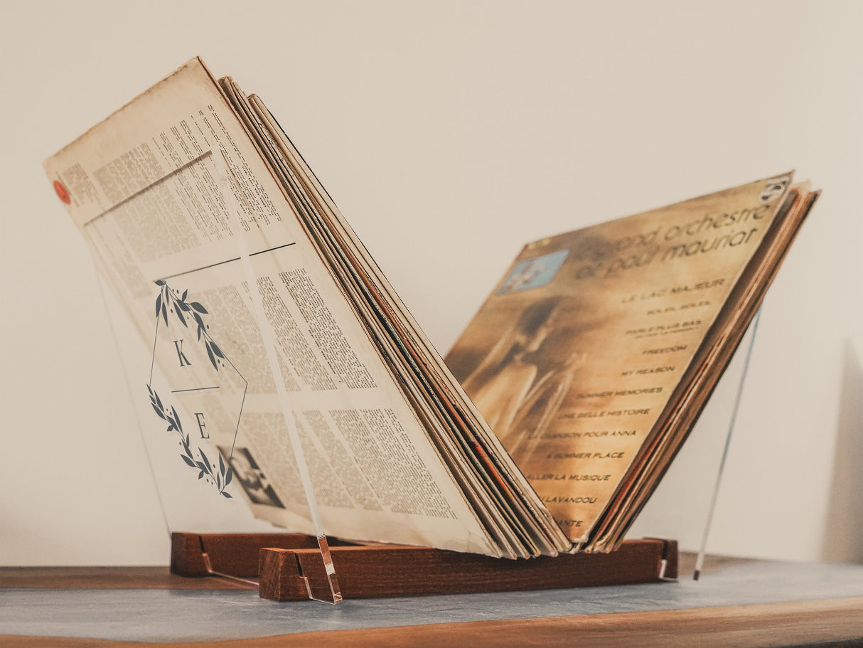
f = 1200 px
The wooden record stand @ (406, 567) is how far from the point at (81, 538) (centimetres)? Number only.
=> 28.5
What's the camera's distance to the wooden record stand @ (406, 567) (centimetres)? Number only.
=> 63.6
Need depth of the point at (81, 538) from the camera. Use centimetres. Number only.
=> 81.3
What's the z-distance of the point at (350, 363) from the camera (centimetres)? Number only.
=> 60.3
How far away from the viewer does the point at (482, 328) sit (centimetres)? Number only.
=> 86.3
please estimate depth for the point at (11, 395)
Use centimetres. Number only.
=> 80.1
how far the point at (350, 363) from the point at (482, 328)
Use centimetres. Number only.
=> 27.2
